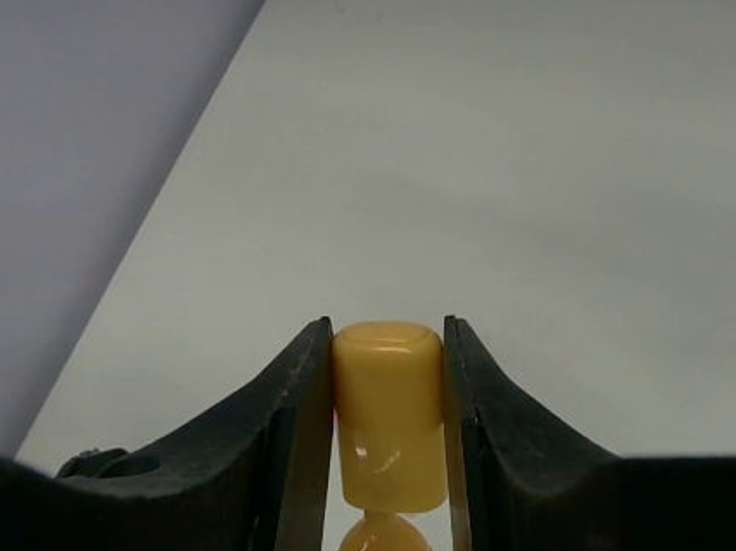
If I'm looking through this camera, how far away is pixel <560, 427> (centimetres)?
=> The depth is 8.8 cm.
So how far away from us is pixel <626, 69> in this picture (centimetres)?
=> 41.8 cm.
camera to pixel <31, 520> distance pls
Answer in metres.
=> Roughly 0.039 m.
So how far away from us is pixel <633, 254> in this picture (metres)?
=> Close to 0.372 m.
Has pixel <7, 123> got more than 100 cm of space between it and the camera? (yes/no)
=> no
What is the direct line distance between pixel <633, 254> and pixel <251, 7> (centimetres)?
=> Approximately 52.0 cm.
